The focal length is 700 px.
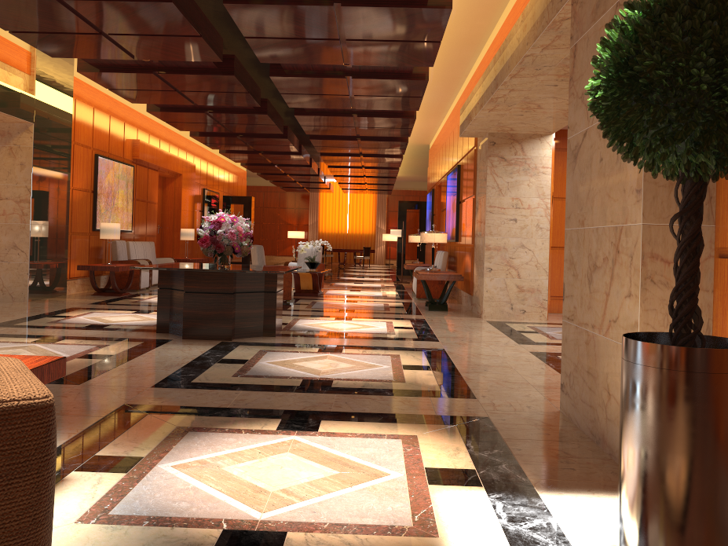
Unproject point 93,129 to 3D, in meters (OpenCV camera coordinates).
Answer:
(-5.08, -2.70, 12.91)

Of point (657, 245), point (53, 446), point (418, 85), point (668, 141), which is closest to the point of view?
point (53, 446)

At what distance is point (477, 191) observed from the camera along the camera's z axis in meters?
11.0

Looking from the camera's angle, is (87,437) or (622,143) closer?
(622,143)

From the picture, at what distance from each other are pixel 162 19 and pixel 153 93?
12.7ft

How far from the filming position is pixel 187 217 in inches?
751

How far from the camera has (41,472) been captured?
55 centimetres

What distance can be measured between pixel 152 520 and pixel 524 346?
5.48 meters

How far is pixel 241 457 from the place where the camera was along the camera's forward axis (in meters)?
3.44

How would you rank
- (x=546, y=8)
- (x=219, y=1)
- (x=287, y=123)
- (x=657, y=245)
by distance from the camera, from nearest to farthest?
(x=657, y=245) < (x=546, y=8) < (x=219, y=1) < (x=287, y=123)

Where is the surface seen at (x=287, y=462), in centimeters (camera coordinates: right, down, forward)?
(-37, 91, 339)

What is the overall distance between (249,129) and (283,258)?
2128 centimetres

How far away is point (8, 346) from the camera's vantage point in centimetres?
647

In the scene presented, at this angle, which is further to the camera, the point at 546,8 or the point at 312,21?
the point at 312,21

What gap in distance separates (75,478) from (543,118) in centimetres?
740

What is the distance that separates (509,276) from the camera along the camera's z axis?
33.5ft

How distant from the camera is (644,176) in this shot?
3.26m

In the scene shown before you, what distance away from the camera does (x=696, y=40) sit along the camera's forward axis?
6.39ft

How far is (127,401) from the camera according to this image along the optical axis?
452 centimetres

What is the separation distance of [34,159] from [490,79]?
712 centimetres

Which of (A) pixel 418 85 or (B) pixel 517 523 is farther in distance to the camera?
(A) pixel 418 85

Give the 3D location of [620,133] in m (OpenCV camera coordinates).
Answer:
(0.85, -0.46, 2.30)

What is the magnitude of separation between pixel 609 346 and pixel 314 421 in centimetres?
172
